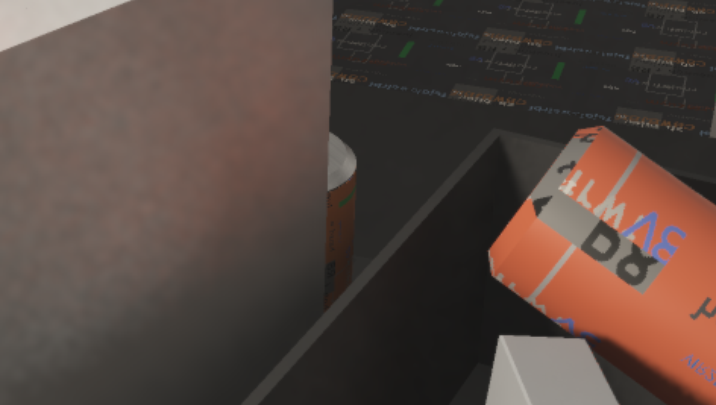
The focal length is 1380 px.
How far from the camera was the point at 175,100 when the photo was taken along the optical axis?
407mm

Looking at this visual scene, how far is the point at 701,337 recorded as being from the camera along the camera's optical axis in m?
0.443

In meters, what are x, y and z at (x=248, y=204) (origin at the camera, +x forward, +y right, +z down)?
(0.456, -0.036, 0.000)

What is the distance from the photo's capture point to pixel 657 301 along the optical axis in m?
0.444

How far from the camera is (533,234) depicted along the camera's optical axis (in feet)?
1.478

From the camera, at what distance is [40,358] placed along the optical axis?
39.3cm

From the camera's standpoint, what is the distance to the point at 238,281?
1.528 ft

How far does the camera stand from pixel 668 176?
1.521 ft

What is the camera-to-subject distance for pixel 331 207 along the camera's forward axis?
0.543m

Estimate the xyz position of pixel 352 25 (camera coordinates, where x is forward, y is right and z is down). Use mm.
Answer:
(2838, -11, -364)

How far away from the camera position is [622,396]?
2.011ft
